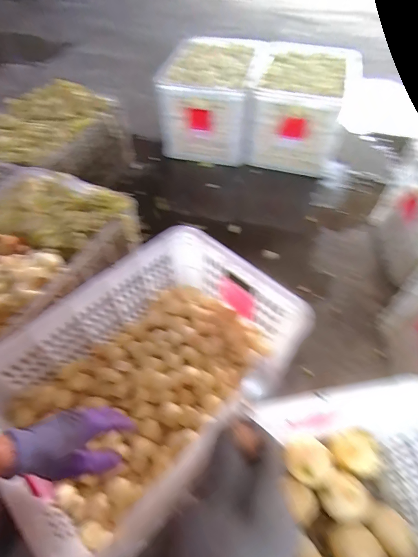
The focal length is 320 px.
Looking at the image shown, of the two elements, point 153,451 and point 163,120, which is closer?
point 153,451

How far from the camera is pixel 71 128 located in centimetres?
104.8

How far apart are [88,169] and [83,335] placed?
705mm

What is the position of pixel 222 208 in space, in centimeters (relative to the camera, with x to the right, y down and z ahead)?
(5.7, -30.3, 137.1)

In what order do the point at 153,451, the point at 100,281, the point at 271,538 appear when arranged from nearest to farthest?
1. the point at 271,538
2. the point at 153,451
3. the point at 100,281

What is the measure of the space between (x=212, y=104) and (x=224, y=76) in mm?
137

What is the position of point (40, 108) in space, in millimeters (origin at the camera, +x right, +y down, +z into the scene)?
(-589, -595, 1111)

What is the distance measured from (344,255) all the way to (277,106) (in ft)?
1.935

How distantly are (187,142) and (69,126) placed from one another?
0.458 meters

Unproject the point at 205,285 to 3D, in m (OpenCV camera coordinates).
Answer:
(-0.009, 0.018, 0.805)

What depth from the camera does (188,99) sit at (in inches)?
47.66

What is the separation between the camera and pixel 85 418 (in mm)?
428

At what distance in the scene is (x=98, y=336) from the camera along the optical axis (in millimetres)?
717

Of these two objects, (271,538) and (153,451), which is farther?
(153,451)

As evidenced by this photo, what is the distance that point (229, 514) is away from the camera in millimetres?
182

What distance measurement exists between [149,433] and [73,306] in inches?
11.12

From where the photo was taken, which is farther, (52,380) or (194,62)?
(194,62)

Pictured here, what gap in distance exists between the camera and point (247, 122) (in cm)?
122.4

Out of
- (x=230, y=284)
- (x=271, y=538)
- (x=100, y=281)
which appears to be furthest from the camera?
(x=230, y=284)

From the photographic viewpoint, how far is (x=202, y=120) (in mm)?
1254

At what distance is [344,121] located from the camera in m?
1.385

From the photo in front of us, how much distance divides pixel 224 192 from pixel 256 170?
6.28 inches

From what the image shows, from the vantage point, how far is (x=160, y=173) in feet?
4.467
